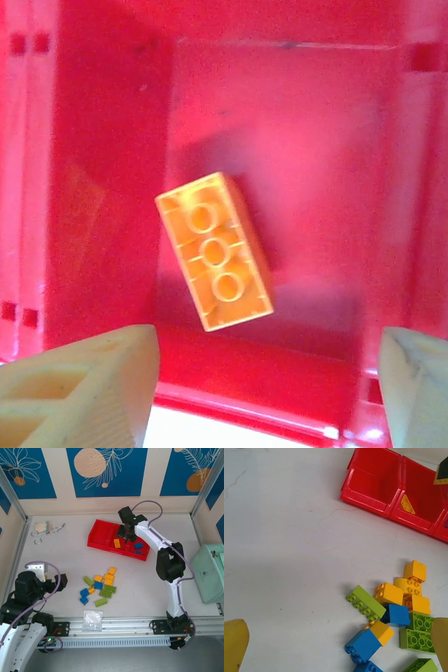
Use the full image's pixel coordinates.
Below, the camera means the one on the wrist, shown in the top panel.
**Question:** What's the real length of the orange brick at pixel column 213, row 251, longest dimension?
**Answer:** about 2.5 inches

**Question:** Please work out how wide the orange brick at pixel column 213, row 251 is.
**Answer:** about 1.4 inches

